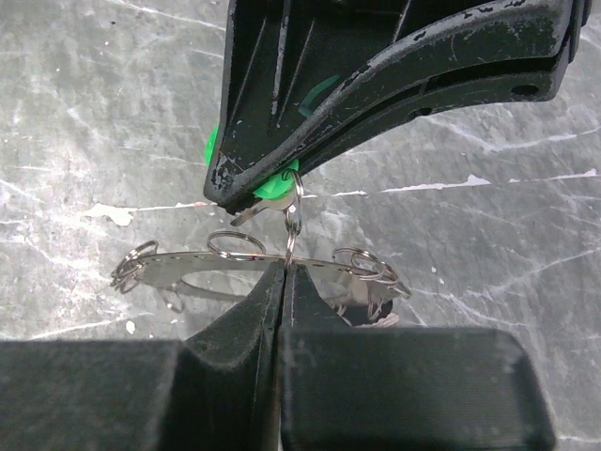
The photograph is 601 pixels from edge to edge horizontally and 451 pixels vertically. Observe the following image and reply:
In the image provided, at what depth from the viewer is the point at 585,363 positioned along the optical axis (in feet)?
1.03

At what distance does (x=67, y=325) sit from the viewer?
271 millimetres

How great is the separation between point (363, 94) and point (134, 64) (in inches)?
11.11

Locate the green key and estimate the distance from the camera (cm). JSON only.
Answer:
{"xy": [275, 186], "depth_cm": 14.6}

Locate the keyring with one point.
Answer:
(181, 260)

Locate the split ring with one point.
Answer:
[293, 211]

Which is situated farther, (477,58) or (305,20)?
(305,20)

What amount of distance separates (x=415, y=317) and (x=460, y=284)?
0.155ft

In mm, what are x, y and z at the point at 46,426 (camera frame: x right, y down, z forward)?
(-19, 15, 30)

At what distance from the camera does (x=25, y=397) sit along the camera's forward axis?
31mm

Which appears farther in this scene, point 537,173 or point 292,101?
point 537,173

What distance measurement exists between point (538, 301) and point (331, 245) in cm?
17.5

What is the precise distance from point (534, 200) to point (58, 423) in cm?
39.4

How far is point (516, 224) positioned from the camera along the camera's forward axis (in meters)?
0.34

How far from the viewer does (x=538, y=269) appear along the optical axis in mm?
333

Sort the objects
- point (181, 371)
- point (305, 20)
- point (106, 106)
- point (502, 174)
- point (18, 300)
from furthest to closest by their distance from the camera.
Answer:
1. point (502, 174)
2. point (106, 106)
3. point (18, 300)
4. point (305, 20)
5. point (181, 371)

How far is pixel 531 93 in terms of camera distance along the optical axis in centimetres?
12.3

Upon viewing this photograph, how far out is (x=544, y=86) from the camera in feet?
0.38

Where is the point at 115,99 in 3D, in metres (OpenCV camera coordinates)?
(-0.148, -0.101, 0.324)

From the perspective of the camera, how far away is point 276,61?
0.470ft
